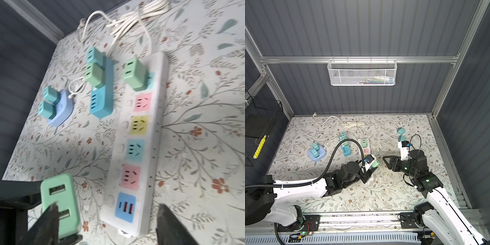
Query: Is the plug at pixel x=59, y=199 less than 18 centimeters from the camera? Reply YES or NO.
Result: YES
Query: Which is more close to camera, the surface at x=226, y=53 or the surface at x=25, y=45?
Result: Between the surface at x=226, y=53 and the surface at x=25, y=45, the one more in the foreground is the surface at x=226, y=53.
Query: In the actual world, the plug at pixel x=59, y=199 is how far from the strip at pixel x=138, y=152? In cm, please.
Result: The distance of the plug at pixel x=59, y=199 from the strip at pixel x=138, y=152 is about 17.4 centimeters.
